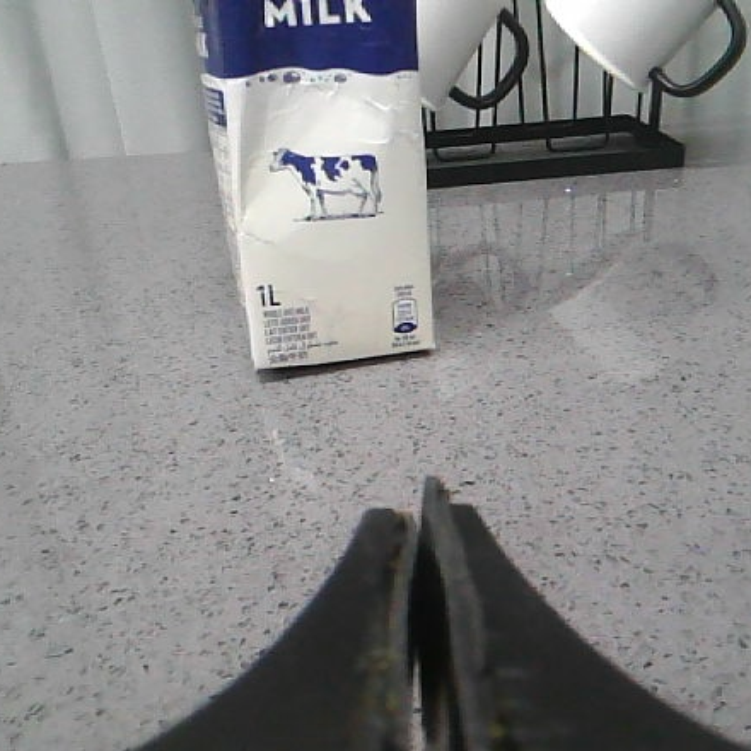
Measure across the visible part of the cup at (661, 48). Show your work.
True size: about 9.9 cm
Endpoints: (581, 48), (743, 48)
Size in the image = 743 - 581 = 162 px
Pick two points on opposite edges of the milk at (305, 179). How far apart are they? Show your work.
True size: about 7.5 cm
Endpoints: (218, 185), (423, 172)
Size in the image = sqrt((423 - 218)^2 + (185 - 172)^2) = 205 px
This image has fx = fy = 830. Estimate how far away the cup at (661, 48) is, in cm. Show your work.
Depth = focal length * true size / size in the image = 830 * 9.9 / 162 = 50.7 cm
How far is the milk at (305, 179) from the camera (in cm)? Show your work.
Depth = focal length * true size / size in the image = 830 * 7.5 / 205 = 30.4 cm
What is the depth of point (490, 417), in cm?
29.7
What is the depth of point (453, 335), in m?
0.36
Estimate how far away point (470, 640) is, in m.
0.08
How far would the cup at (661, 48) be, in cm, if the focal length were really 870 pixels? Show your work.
Depth = focal length * true size / size in the image = 870 * 9.9 / 162 = 53.2 cm
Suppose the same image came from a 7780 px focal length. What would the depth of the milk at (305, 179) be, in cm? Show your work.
Depth = focal length * true size / size in the image = 7780 * 7.5 / 205 = 284.6 cm
